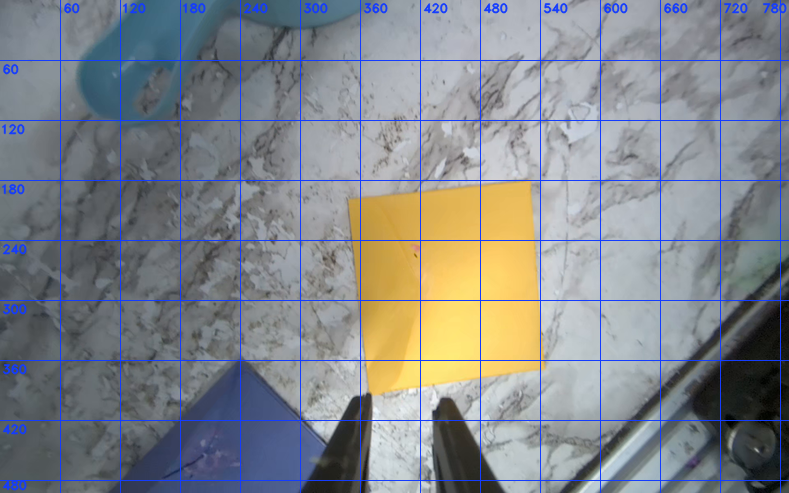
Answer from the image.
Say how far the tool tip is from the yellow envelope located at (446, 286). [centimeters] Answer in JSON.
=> {"estimate_cm": 8.3}
